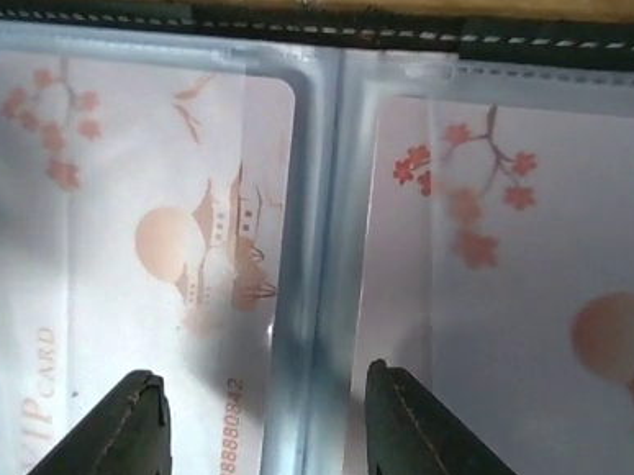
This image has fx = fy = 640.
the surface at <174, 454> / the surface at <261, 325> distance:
30 mm.
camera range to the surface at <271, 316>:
104 mm.
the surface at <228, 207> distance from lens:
101 mm.
